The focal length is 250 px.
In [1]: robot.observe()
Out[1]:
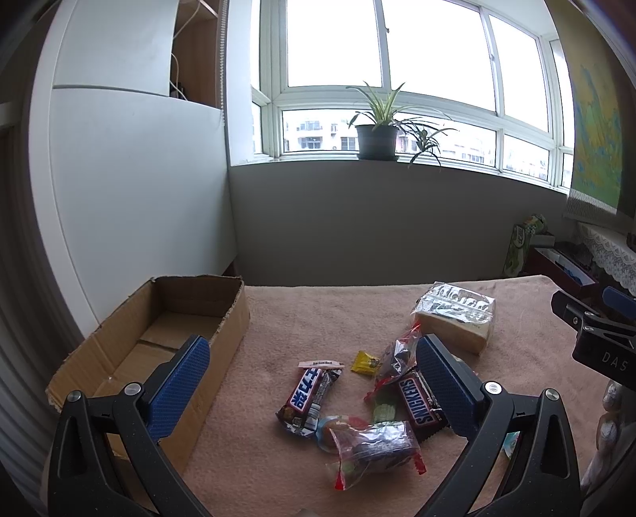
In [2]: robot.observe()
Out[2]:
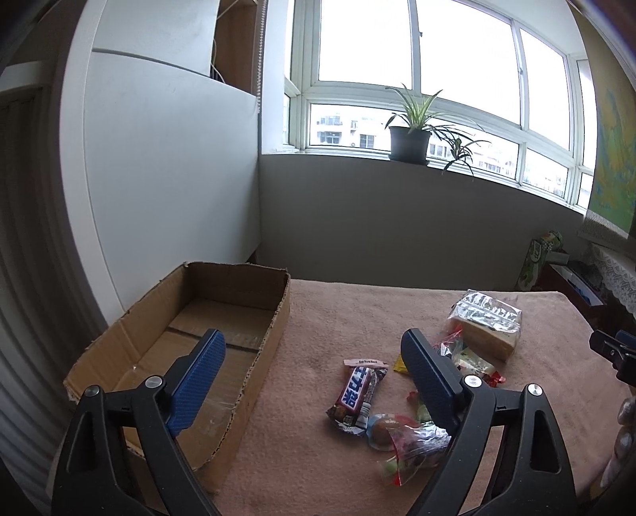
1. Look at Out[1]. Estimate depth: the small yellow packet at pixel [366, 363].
250 mm.
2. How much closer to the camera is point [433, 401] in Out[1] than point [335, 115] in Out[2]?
1139 mm.
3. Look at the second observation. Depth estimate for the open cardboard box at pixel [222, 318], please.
309 mm.
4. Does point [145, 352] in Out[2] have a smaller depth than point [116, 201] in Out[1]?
Yes.
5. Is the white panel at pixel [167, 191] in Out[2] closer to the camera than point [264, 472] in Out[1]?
No.
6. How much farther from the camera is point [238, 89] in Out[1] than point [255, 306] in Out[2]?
394 mm.
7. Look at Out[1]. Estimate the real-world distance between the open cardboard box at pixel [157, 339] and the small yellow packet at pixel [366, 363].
275 mm.
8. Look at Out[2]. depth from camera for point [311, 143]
1415 mm.
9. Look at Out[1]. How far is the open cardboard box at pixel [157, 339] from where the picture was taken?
273 mm.
